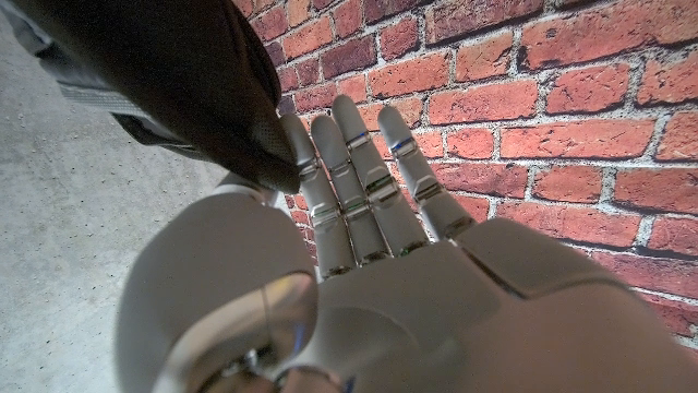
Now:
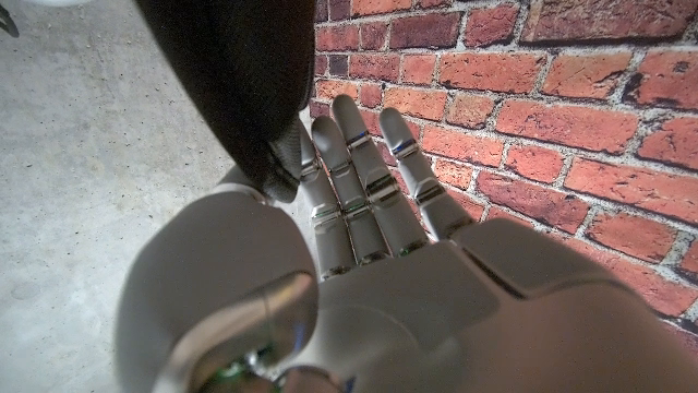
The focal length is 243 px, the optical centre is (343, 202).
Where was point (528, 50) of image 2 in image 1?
[435, 50]
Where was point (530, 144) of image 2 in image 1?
[462, 128]
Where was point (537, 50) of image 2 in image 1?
[442, 48]
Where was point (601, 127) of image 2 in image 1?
[511, 97]
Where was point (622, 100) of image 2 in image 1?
[518, 71]
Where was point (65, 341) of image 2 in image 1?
out of view
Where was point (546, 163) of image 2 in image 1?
[481, 140]
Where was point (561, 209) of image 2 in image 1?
[506, 178]
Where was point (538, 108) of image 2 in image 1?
[458, 95]
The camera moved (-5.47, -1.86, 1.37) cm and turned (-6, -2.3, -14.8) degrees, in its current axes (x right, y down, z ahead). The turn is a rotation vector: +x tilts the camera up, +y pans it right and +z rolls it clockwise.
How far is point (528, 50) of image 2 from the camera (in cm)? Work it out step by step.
Same point in image 1: (435, 50)
Lens distortion: small, but non-square pixels can throw off triangulation
Depth ~ 41.9 cm
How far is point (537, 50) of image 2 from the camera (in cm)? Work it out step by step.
Same point in image 1: (442, 48)
Lens distortion: small, but non-square pixels can throw off triangulation
Depth ~ 41.0 cm
